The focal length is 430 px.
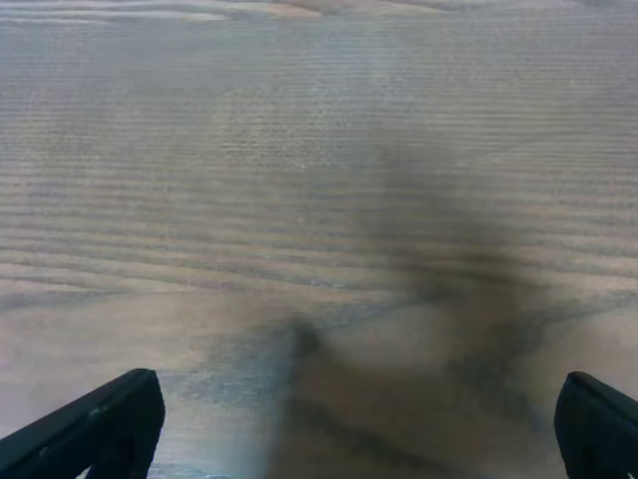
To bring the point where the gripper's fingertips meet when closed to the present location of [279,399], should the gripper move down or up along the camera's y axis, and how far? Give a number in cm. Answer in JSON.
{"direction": "down", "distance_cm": 2.9}

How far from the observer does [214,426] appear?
6.63 inches

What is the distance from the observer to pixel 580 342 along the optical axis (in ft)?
0.532

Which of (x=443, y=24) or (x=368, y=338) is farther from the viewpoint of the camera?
(x=443, y=24)

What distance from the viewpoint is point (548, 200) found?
0.191 meters

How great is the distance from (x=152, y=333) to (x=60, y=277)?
0.056 meters

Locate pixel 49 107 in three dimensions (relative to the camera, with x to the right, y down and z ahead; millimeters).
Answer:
(-153, -75, 257)

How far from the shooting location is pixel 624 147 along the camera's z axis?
0.198 meters

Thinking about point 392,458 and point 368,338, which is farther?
point 368,338

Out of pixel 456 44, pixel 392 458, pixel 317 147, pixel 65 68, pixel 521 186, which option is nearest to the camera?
pixel 392 458

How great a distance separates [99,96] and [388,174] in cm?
17.4

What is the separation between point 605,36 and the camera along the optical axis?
0.231m

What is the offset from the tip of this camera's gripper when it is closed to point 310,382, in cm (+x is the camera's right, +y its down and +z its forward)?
(-1.0, 2.2, 7.6)

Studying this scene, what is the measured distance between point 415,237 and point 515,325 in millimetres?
56

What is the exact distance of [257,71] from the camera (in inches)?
9.87

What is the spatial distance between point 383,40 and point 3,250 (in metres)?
0.226

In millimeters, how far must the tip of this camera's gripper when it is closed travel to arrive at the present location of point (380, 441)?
77

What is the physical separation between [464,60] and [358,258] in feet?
0.439

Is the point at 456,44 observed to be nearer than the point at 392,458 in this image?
No

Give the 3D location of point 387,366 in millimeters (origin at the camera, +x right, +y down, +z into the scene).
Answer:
(27, 50, 169)

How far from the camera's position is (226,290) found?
0.633 ft

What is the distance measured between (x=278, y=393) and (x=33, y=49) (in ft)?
0.867

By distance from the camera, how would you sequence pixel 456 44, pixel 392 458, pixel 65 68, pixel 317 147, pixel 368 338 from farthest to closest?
pixel 65 68, pixel 456 44, pixel 317 147, pixel 368 338, pixel 392 458

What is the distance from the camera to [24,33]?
29.0cm

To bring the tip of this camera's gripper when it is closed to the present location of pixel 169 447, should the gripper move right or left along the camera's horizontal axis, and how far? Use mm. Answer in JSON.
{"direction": "left", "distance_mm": 63}

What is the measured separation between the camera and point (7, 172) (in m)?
0.239

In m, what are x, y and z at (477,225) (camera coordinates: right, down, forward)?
(0.072, -0.006, 0.190)
